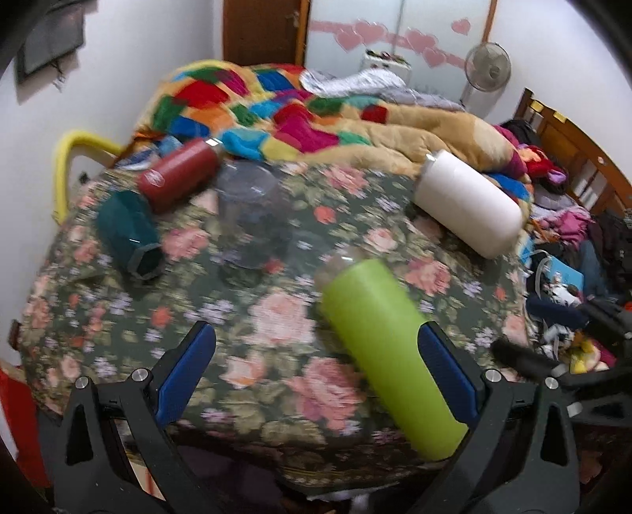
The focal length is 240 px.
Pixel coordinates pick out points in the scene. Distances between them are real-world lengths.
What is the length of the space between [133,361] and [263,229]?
183 mm

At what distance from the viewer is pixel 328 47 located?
1452 mm

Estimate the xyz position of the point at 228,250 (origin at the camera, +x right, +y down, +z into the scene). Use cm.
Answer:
(-8.4, -0.5, 22.2)

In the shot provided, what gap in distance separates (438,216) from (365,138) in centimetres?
42.0

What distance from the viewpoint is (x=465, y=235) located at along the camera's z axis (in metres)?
0.253

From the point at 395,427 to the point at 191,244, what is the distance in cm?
27.6

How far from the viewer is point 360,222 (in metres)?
0.283

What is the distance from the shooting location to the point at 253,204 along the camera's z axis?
0.183m

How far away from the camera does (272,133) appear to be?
0.518 metres

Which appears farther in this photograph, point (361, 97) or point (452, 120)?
point (361, 97)

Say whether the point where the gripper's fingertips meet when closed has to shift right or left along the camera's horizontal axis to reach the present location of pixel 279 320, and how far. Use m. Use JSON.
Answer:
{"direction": "left", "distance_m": 0.032}

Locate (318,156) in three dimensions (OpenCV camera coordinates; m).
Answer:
(0.004, -0.210, 0.491)

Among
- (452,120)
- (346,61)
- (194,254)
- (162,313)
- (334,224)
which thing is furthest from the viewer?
(346,61)

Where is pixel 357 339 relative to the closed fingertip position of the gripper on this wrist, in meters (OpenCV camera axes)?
(0.030, 0.027, 0.038)

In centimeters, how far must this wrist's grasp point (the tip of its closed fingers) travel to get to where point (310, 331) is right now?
8.3

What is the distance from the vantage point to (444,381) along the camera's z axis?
0.078 m

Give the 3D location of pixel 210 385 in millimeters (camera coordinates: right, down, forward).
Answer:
(-89, 110, 170)

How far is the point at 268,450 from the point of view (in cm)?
15.4

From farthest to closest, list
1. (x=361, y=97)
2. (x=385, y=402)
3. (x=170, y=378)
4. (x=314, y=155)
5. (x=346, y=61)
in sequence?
(x=346, y=61) → (x=361, y=97) → (x=314, y=155) → (x=385, y=402) → (x=170, y=378)

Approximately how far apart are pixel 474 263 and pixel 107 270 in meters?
0.462

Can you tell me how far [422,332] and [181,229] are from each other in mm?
272

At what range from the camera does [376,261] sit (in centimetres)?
19.1

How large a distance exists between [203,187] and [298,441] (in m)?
0.320

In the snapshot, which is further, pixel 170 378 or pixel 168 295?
pixel 168 295

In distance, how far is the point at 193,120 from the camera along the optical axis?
507 millimetres

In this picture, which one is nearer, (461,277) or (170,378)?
(170,378)

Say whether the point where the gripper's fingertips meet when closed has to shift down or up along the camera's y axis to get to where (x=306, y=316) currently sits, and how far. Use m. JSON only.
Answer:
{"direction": "down", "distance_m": 0.020}
